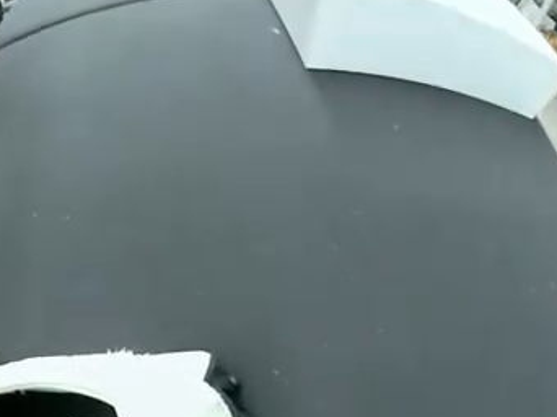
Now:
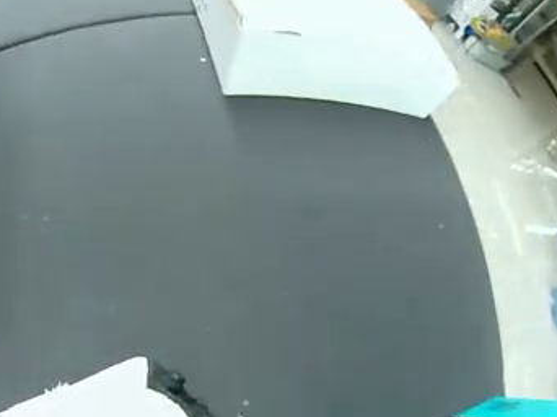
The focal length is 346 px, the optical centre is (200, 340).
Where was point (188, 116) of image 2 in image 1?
[259, 91]
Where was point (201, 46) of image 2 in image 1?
[271, 17]
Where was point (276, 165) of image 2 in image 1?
[378, 156]
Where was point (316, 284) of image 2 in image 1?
[436, 325]
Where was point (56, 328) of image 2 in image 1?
hidden
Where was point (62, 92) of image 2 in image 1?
[102, 67]
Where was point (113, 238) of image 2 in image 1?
[152, 244]
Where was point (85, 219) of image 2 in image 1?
[117, 216]
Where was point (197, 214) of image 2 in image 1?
[275, 214]
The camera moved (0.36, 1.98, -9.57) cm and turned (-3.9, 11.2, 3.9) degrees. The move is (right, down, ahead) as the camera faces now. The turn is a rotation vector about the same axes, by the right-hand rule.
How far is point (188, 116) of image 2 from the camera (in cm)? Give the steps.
Same point in image 1: (259, 91)
Lens distortion: too large to triangulate
Depth by eye ≈ 30.1 cm
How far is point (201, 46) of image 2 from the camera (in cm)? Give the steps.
Same point in image 1: (271, 17)
Lens distortion: too large to triangulate
Depth by eye ≈ 30.9 cm
